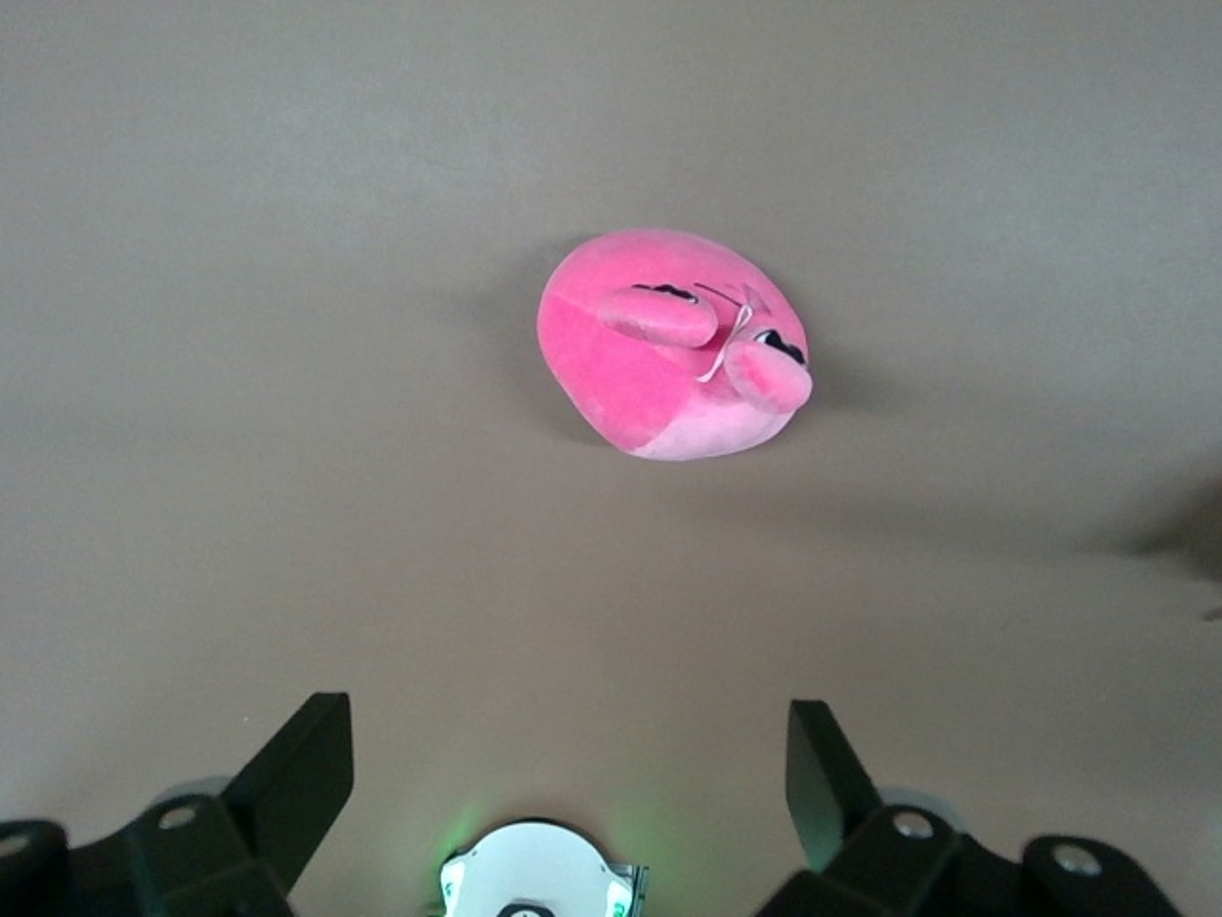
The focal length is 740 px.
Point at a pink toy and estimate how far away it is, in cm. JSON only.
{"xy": [673, 342], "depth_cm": 38.4}
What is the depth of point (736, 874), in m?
0.69
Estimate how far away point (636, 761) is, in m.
0.66
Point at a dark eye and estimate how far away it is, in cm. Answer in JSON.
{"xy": [770, 335], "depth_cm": 40.8}
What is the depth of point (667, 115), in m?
0.52
